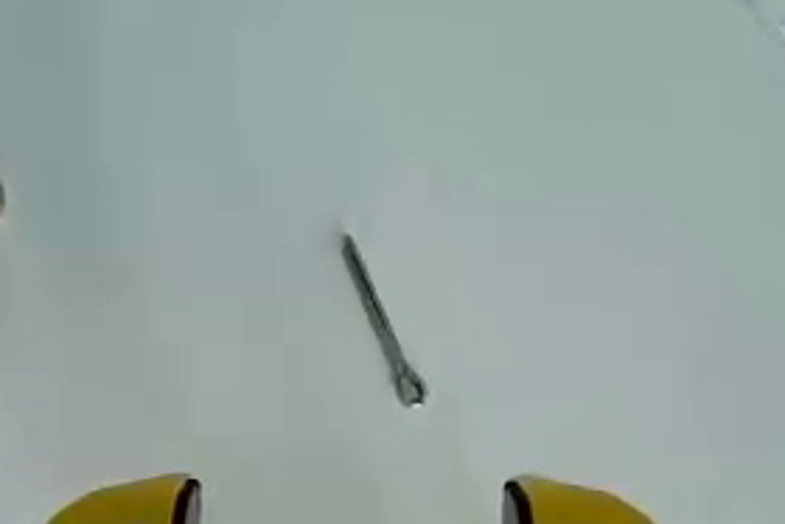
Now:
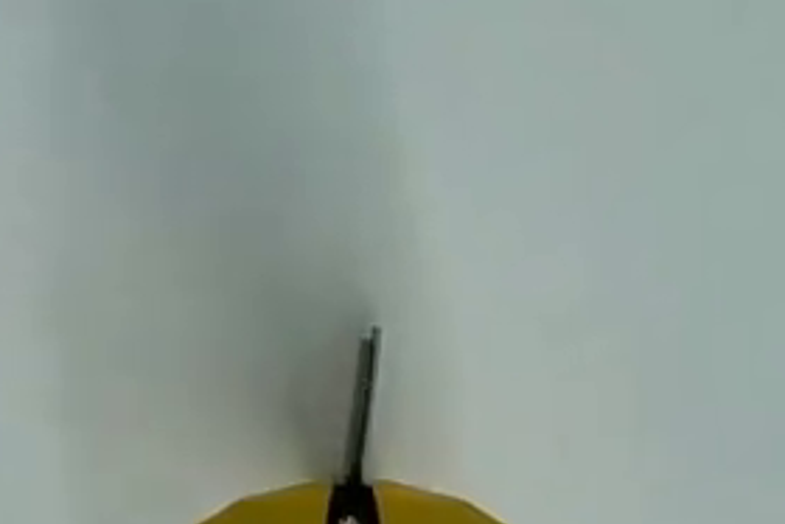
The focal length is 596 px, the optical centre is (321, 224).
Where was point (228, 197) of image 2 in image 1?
[232, 190]
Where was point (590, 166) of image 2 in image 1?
[495, 118]
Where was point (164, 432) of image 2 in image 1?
[220, 375]
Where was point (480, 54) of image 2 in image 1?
[394, 57]
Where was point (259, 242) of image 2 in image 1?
[263, 217]
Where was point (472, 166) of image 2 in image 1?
[407, 135]
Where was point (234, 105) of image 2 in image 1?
[220, 125]
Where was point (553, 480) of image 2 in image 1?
[535, 349]
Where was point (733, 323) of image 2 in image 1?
[643, 209]
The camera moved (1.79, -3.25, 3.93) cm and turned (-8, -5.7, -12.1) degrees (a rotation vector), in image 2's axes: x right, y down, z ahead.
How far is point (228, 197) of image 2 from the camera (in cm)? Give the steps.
Same point in image 1: (232, 190)
Lens distortion: small
With the camera's turn undone = (232, 190) rotated by (8, 5.7, 12.1) degrees = (308, 95)
Parallax in y = 95 − 197 = -102 px
Pixels from centre = 95 − 224 = -129 px
Depth = (focal length × move down − pixels from centre × move ahead) ÷ parallax = (596 × (-3.25) − (-129) × 3.93) ÷ (-102) = (-1937 − (-506.97)) ÷ (-102) = -1430.03 ÷ (-102) = 14.0 cm
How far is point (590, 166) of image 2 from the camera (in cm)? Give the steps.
Same point in image 1: (495, 118)
Lens distortion: too large to triangulate
Estimated depth ≈ 14.5 cm
